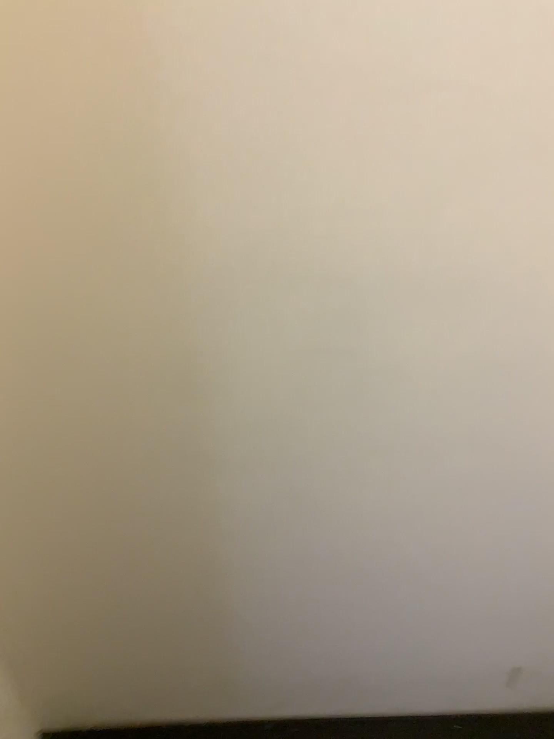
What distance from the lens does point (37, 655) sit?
127 cm

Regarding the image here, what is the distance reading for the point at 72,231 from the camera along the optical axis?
76 centimetres

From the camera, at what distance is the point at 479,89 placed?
2.22ft

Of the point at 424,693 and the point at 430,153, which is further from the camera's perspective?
the point at 424,693

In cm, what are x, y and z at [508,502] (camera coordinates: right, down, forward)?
(39, 24, 103)

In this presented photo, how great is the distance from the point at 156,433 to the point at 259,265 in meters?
0.32

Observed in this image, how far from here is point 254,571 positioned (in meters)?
1.13

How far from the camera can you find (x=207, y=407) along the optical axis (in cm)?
92

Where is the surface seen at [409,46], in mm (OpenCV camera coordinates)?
(142, -334, 649)

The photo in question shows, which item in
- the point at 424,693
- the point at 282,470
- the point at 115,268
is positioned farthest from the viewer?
the point at 424,693

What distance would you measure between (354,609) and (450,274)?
0.73 meters

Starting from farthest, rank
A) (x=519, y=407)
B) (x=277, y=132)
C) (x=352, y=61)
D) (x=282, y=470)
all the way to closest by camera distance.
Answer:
(x=282, y=470) > (x=519, y=407) > (x=277, y=132) > (x=352, y=61)

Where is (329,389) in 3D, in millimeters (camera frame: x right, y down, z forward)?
(78, 42, 904)

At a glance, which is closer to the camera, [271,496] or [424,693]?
[271,496]

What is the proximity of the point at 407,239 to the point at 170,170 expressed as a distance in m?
0.30

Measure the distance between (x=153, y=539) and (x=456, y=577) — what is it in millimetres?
568

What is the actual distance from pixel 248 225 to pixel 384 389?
0.32m

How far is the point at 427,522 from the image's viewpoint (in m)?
1.07

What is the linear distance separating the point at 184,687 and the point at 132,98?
122 centimetres

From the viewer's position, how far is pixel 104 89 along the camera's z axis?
673 millimetres

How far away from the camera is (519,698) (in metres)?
1.37

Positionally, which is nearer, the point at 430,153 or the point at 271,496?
the point at 430,153

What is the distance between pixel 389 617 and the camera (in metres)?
1.23
